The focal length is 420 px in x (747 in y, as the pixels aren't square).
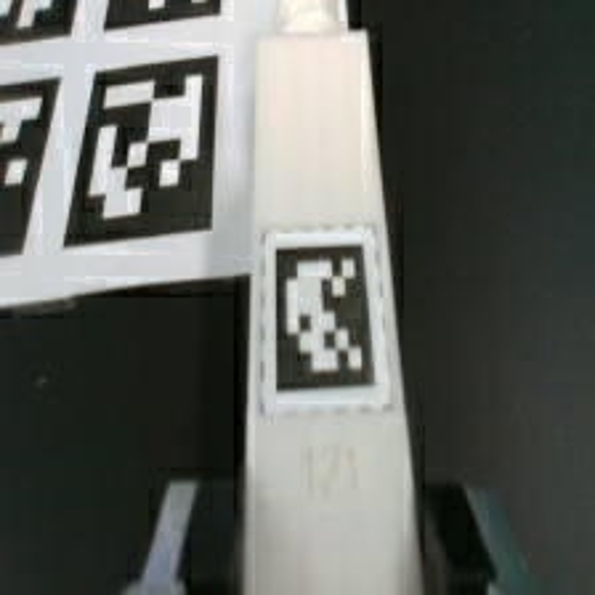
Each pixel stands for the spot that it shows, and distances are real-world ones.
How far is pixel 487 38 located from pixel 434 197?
0.051 m

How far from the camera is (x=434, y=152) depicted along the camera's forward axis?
142mm

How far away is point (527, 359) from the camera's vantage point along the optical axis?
116mm

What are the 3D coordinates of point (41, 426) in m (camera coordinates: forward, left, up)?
(0.117, 0.072, -0.021)

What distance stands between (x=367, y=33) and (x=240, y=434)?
0.333ft

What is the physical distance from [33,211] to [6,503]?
0.189 ft

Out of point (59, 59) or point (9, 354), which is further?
point (59, 59)

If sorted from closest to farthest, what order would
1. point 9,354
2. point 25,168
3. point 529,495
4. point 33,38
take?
1. point 529,495
2. point 9,354
3. point 25,168
4. point 33,38

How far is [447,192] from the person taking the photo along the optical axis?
0.446ft

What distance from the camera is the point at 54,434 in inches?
4.57

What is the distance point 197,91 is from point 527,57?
0.398 feet

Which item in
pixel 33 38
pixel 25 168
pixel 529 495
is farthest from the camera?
pixel 33 38

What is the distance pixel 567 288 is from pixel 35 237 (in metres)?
0.165

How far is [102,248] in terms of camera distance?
13.5 cm

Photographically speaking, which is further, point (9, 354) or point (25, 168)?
point (25, 168)

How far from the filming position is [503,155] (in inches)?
5.50

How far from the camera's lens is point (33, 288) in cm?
13.2

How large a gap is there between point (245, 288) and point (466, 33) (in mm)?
102

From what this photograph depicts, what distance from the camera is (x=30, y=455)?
4.50 inches

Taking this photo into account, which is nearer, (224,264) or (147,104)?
(224,264)

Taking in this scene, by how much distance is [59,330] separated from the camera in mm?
127

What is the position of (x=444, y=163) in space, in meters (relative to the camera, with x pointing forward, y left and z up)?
(0.140, -0.048, 0.024)

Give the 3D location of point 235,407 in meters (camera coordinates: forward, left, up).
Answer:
(0.116, 0.018, -0.018)
